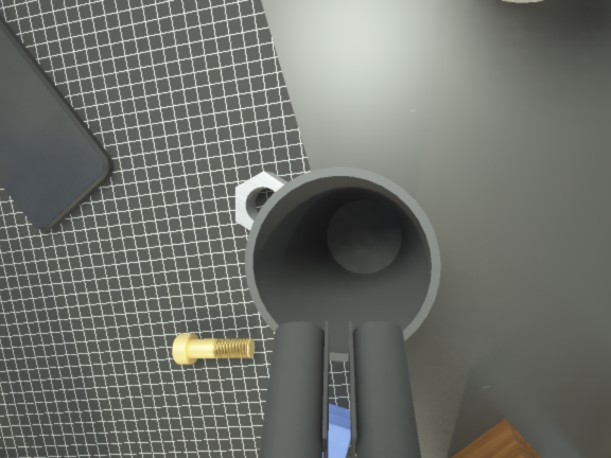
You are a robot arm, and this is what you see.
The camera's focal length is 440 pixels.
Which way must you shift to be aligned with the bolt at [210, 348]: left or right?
left
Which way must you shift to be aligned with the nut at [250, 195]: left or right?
left
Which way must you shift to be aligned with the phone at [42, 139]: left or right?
left
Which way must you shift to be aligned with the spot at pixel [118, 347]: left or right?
left
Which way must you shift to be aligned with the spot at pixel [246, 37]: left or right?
left
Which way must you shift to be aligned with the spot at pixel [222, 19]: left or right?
left
